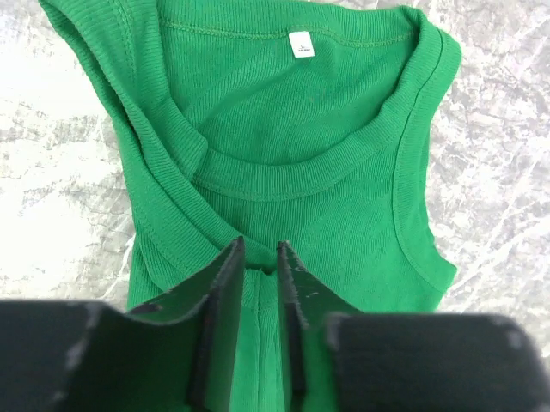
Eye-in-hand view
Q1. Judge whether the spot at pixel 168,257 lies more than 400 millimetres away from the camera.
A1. No

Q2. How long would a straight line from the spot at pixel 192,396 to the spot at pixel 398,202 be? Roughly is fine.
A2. 227 millimetres

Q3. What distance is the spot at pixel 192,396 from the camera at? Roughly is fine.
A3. 70 millimetres

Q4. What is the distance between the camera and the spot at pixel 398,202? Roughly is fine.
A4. 261 millimetres

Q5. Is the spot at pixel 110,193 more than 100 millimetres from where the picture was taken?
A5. Yes

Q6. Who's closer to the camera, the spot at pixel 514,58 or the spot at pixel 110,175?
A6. The spot at pixel 110,175

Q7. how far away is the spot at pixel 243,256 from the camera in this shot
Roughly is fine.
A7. 137 millimetres

